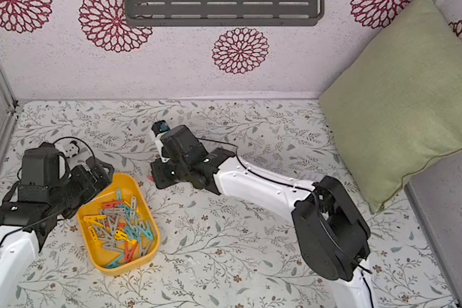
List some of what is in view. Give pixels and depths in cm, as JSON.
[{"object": "teal clothespin", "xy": [133, 228], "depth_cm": 94.0}, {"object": "red clothespin", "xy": [130, 250], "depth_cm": 91.3}, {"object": "green pillow", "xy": [415, 94], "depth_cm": 87.5}]
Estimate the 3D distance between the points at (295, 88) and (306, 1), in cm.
36.4
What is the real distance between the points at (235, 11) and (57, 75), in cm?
58.9
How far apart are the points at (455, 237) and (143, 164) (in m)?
0.806
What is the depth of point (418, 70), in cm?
88.3
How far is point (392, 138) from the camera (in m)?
0.907
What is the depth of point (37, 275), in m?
0.887
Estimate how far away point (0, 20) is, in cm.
105.4
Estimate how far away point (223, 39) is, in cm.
112.4
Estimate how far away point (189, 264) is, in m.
0.903
